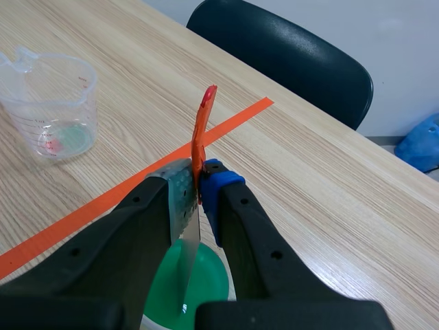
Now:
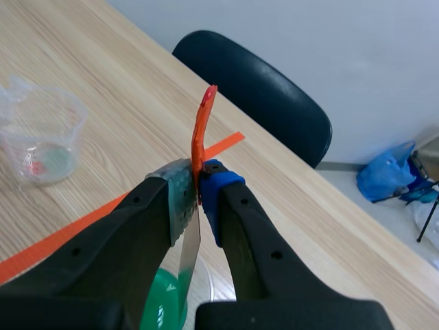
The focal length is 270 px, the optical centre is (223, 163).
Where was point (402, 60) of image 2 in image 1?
out of view
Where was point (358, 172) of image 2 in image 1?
[396, 146]
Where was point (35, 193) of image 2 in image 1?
[53, 171]
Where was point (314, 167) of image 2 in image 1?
[355, 129]
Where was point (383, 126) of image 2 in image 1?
[422, 91]
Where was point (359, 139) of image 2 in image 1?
[395, 109]
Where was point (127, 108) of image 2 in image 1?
[144, 82]
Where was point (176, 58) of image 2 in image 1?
[191, 30]
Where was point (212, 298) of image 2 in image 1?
hidden
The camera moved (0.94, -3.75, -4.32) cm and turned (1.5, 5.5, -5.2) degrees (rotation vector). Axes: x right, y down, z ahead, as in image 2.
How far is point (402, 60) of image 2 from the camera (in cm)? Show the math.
In image 1: out of view, so can't triangulate
Depth by eye: about 118.0 cm
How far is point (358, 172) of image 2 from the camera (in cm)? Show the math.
In image 1: (396, 146)
Lens distortion: small
Without the rotation = (396, 146) rotated by (-1.5, -5.5, 5.2) degrees = (362, 168)
Shift in x = 362 - 358 = 4 px, too small to triangulate
Depth by eye: about 187.6 cm
